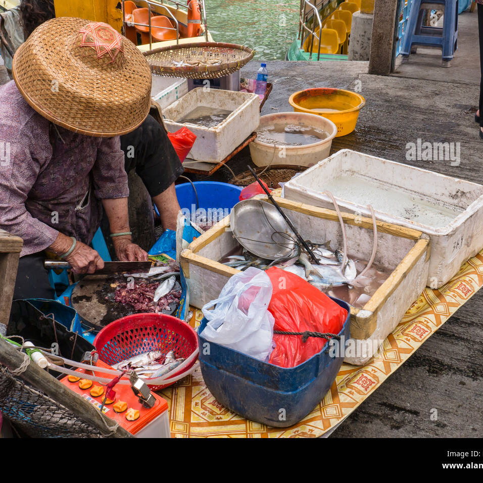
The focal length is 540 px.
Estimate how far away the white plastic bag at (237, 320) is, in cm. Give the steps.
Edge pixels: (253, 267), (253, 357)
True size: about 35.2 cm
Size in the image = 357 - 267 = 90 px
Distance from the camera = focal length * true size / size in the image = 540 * 35.2 / 90 = 211.2 cm
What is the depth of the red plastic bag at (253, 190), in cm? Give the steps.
Edge pixels: (238, 197), (268, 188)
True size: about 20.7 cm
Size in the image = sqrt((268 - 238)^2 + (197 - 188)^2) = 31 px
Distance from the camera = focal length * true size / size in the image = 540 * 20.7 / 31 = 360.6 cm
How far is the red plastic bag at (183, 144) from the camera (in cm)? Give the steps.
Edge pixels: (168, 132), (183, 161)
True size: about 26.5 cm
Size in the image = sqrt((183 - 168)^2 + (161 - 132)^2) = 33 px
Distance from the camera = focal length * true size / size in the image = 540 * 26.5 / 33 = 433.6 cm
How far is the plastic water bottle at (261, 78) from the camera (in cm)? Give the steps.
Edge pixels: (264, 63), (260, 94)
True size: about 34.6 cm
Size in the image = sqrt((264 - 260)^2 + (94 - 63)^2) = 31 px
Distance from the camera = focal length * true size / size in the image = 540 * 34.6 / 31 = 602.7 cm
